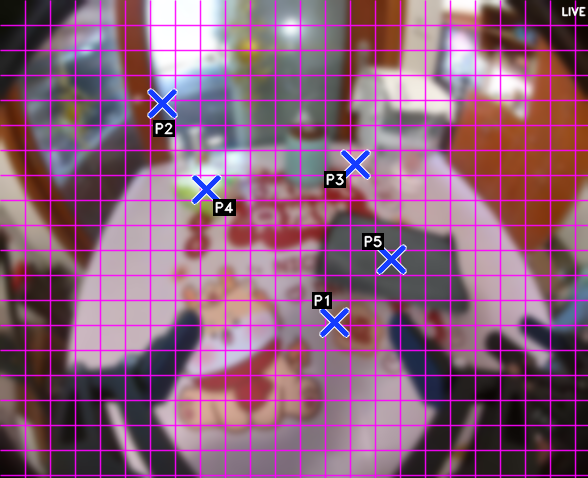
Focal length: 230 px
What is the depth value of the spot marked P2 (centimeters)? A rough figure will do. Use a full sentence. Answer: Measured from the camera, the spot marked P2 is 52 centimeters away.
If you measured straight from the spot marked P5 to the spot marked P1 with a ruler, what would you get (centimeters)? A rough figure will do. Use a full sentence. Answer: The Euclidean distance from the spot marked P5 to the spot marked P1 measures 17 centimeters.
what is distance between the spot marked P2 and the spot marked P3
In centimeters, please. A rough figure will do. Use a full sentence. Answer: The distance separating the spot marked P2 and the spot marked P3 is roughly 62 centimeters.
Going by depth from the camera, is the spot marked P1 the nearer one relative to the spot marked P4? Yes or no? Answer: yes
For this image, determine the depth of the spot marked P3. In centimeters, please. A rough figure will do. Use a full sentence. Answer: Measured from the camera, the spot marked P3 is 53 centimeters away.
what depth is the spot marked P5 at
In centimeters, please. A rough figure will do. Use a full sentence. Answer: The camera sees the spot marked P5 at a depth of 40 centimeters.
